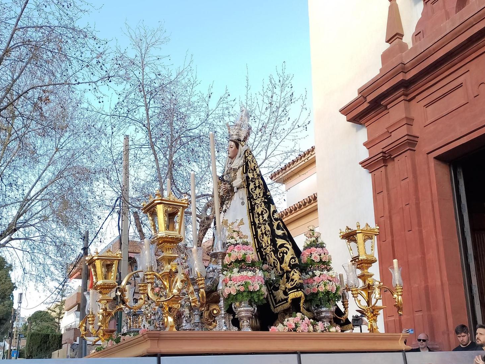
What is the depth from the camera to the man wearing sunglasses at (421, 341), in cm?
732.8
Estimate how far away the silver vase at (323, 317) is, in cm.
598.0
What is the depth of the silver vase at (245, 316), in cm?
537.1
